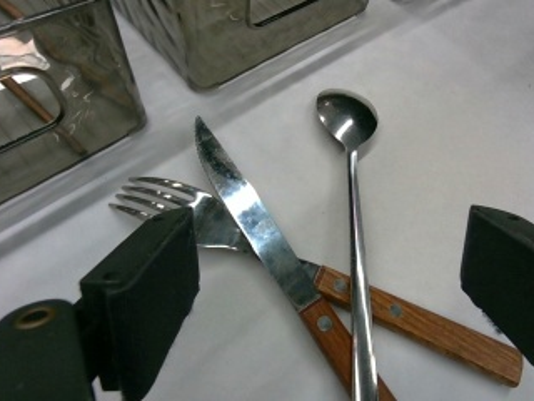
Q: What width must the gripper clear to close on the knife seen at [271, 246]?
A: around 15 mm
Q: So how long's the knife seen at [271, 246]?
A: around 131 mm
Q: If I'm looking through this camera, how far away is the fork?
A: around 168 mm
Q: Need the farther of the spoon and the knife seen at [271, 246] from the camera.
A: the spoon
